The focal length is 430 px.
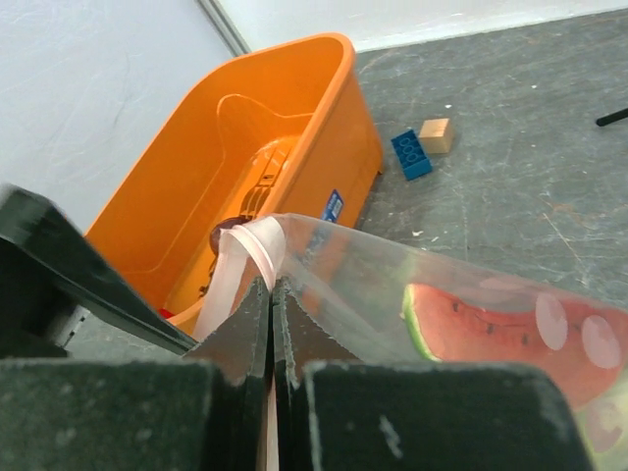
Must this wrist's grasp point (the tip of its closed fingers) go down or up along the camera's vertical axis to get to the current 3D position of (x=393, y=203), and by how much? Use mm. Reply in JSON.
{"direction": "up", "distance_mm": 55}

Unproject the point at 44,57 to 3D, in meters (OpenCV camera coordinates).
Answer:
(-0.438, -0.290, 0.649)

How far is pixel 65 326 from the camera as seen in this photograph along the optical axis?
8.08 inches

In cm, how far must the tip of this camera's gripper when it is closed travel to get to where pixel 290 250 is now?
1.4

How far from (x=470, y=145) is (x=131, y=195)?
0.42 m

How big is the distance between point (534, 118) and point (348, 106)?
214 mm

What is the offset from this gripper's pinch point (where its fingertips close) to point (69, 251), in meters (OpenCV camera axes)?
(-0.084, -0.011, 0.013)

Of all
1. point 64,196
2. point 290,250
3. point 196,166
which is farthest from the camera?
point 64,196

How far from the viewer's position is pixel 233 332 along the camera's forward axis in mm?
93

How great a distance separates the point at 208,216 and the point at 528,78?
0.45 meters

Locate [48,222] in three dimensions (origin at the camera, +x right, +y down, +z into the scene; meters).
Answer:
(-0.101, -0.005, 0.153)

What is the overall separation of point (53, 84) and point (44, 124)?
0.07 meters

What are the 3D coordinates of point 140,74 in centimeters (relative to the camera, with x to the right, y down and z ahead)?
(-32.9, -30.6, 77.6)

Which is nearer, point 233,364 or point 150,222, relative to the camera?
point 233,364

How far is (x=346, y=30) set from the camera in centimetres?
76.7

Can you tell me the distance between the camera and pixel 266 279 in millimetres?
134

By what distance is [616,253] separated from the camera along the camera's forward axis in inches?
14.62

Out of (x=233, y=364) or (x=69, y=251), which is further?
(x=69, y=251)

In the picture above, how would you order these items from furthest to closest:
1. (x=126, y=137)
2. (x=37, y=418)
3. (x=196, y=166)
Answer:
(x=126, y=137), (x=196, y=166), (x=37, y=418)

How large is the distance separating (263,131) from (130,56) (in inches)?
12.85

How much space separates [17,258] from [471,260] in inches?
15.03

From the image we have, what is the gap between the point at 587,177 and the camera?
0.42m

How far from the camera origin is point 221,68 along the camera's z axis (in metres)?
0.58

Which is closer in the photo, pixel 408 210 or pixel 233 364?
pixel 233 364

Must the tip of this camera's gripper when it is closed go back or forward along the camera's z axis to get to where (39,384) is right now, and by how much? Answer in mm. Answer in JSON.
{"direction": "back", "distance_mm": 118}

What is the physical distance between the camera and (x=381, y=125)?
611mm

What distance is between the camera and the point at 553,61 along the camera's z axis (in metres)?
0.53
